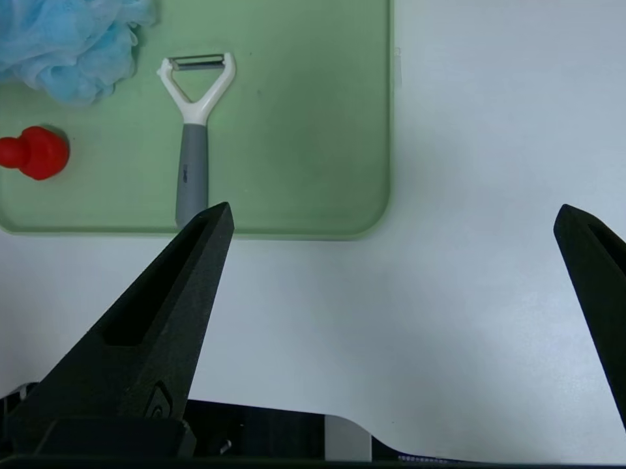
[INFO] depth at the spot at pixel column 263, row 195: 344 millimeters
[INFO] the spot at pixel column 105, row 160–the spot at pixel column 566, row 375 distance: 409 millimeters
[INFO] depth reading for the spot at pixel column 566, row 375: 277 millimeters
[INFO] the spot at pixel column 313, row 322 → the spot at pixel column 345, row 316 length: 27 millimeters
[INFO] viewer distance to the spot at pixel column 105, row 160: 391 millimeters
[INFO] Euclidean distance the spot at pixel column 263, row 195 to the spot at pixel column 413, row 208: 119 millimeters
